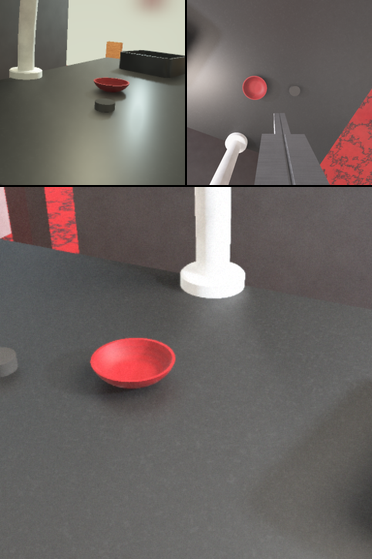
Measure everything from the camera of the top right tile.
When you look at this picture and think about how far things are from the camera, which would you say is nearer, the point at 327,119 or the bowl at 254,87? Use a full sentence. In the depth comparison of the point at 327,119 and the bowl at 254,87, the closer one is the bowl at 254,87.
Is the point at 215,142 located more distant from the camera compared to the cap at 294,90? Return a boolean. true
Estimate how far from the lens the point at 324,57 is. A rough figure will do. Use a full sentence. From the viewpoint of this photo, the point at 324,57 is 40 cm away.
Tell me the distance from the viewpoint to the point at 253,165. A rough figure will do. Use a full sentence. The estimated depth of the point at 253,165 from the camera is 66 cm.
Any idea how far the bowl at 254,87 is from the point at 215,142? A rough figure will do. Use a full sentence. From the bowl at 254,87 to the point at 215,142 it is 56 cm.
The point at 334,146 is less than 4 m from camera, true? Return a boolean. true
